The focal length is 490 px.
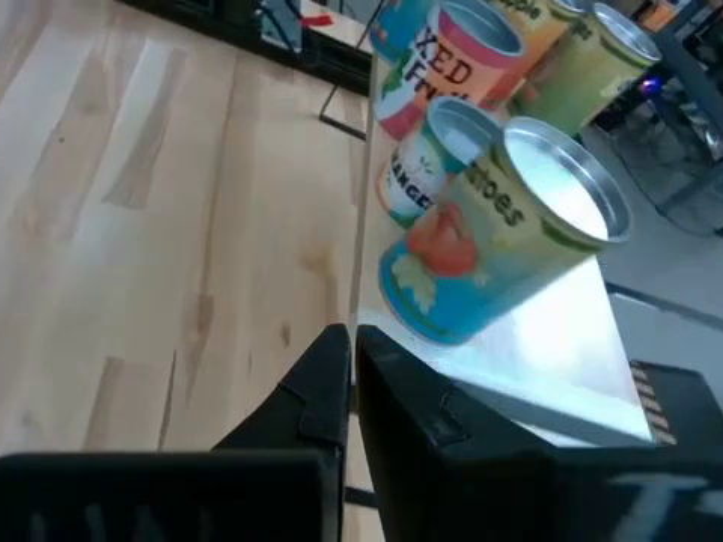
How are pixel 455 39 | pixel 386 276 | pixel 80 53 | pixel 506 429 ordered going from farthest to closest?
pixel 80 53 → pixel 455 39 → pixel 386 276 → pixel 506 429

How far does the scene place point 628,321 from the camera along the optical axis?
227.0cm

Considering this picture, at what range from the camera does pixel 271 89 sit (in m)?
0.561

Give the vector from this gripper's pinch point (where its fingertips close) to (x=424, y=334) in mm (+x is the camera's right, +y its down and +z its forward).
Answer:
(31, 14, 145)

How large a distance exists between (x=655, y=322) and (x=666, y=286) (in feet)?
1.127

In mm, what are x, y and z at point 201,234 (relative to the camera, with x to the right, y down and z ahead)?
(-135, -31, 403)

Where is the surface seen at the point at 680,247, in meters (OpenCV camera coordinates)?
(1.783, -0.131, 2.933)

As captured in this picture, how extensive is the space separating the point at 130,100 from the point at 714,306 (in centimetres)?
307.3

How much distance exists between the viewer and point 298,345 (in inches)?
15.39

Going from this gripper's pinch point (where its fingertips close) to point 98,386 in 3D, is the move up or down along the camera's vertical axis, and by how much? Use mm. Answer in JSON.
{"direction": "down", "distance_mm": 55}

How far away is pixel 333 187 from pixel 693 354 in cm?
244.6

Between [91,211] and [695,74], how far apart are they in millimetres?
3695

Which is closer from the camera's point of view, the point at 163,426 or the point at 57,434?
the point at 57,434

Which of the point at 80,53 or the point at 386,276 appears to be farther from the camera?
the point at 80,53

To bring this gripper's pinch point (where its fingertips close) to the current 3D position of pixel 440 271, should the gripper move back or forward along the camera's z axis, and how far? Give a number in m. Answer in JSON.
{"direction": "forward", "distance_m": 0.121}

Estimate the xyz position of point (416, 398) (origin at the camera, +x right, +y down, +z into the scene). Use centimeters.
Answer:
(0.8, 1.9, 7.3)

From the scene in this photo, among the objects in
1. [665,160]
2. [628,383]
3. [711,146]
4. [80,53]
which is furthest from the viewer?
[665,160]

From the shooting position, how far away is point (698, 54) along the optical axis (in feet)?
11.221

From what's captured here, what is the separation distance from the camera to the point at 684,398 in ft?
6.991

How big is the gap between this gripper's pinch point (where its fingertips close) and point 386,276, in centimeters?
15.2

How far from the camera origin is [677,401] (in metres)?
2.096

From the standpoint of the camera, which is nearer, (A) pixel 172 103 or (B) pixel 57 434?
(B) pixel 57 434

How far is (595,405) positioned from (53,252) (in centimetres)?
36.7

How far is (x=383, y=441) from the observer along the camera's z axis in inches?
3.24

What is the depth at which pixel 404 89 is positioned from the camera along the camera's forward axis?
0.329 meters

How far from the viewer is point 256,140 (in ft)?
1.637

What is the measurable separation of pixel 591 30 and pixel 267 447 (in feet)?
1.432
